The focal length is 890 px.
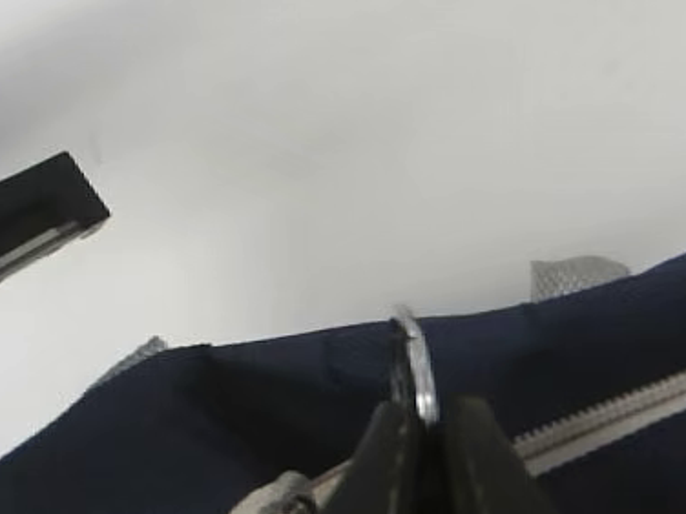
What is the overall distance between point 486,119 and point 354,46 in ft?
0.313

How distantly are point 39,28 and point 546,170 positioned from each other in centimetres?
34.1

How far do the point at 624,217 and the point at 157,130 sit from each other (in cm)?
26.6

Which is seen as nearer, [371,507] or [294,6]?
[371,507]

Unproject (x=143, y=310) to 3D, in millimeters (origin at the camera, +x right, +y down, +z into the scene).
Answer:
(-100, 27, 468)

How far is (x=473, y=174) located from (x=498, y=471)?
36.3cm

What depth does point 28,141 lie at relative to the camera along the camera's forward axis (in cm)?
54.7

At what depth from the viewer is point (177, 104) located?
1.727ft

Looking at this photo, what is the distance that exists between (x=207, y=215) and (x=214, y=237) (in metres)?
0.015

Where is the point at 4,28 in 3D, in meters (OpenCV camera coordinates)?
(-0.211, -0.144, 0.598)

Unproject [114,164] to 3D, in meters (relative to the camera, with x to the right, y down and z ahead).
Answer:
(-0.127, -0.051, 0.519)

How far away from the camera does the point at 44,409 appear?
460mm

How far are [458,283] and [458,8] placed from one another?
170 mm

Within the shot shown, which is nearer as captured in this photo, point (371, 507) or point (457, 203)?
point (371, 507)

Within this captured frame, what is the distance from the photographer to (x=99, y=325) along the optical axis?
47.3cm

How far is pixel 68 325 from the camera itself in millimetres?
479

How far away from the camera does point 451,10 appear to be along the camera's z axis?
0.499 m

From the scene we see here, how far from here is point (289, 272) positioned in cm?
45.3

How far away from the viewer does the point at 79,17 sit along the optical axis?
0.583 m

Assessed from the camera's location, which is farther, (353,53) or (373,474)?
(353,53)

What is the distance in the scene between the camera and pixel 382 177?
1.519ft
